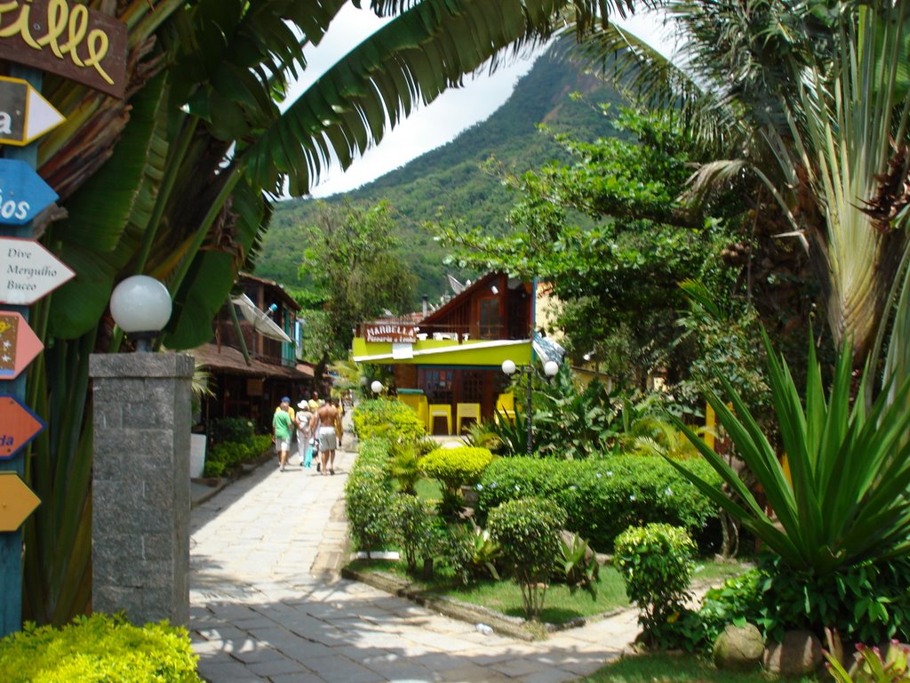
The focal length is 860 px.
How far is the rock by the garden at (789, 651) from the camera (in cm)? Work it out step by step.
Opposite edges: (763, 657), (822, 657)
Physical size ≈ 37.0 cm
Apparent size = 822 - 763 = 59 px
Distance = focal length · physical size / apparent size = 860 · 37.0 / 59 = 539.3 cm
